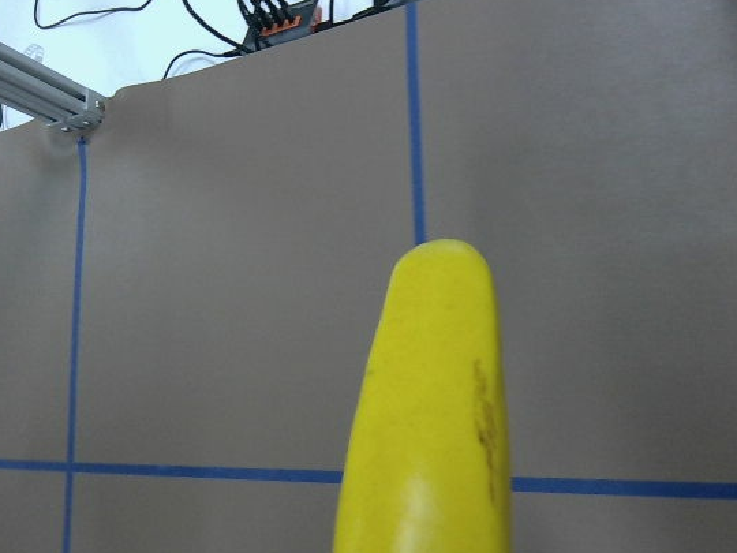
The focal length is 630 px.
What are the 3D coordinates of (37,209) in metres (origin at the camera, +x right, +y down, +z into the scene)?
(-0.387, -0.078, 0.729)

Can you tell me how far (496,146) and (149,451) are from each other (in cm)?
42.3

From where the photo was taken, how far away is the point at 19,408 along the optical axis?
68.7 cm

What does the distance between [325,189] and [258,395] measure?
192mm

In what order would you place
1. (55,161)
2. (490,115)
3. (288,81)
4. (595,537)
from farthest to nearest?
1. (55,161)
2. (288,81)
3. (490,115)
4. (595,537)

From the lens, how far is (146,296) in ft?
2.07

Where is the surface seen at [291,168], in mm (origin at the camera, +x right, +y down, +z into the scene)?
(-71, -99, 580)

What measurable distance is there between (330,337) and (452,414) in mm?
390

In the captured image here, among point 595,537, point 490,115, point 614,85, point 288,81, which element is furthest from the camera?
point 288,81

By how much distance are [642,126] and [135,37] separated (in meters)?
0.69

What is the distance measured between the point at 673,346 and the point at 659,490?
0.309 ft

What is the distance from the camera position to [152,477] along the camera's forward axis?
23.24 inches

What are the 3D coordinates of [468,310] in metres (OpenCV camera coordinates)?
(0.028, 0.010, 0.177)

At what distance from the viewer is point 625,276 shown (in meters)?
0.44

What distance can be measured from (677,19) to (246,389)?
449 millimetres

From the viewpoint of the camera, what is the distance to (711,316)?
1.356 feet

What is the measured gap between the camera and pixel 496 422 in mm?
153

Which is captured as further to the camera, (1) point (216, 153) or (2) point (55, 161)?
(2) point (55, 161)

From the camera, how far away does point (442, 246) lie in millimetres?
205

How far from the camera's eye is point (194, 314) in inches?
23.67

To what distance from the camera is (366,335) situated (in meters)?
0.52

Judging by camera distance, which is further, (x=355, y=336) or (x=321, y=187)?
(x=321, y=187)
